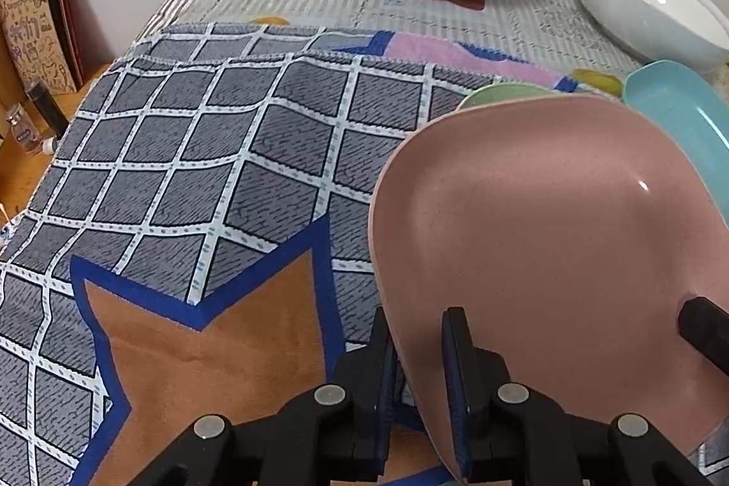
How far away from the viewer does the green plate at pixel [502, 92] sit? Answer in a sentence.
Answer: Seen from the camera, the green plate at pixel [502, 92] lies at a depth of 20.3 centimeters.
